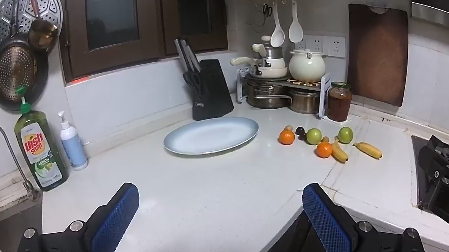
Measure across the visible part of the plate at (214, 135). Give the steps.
Real span: about 30.8 cm
Edges: (164, 145), (258, 126)
Apparent span = sqrt((258 - 164)^2 + (145 - 126)^2) = 96 px
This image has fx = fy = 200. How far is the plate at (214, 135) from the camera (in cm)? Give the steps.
Depth = focal length * real span / apparent span = 200 * 30.8 / 96 = 64.2 cm
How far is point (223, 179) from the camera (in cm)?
44.6
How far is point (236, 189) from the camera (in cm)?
41.1
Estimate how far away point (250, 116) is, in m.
0.790
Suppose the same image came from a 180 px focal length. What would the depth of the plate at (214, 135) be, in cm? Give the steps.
Depth = focal length * real span / apparent span = 180 * 30.8 / 96 = 57.8 cm
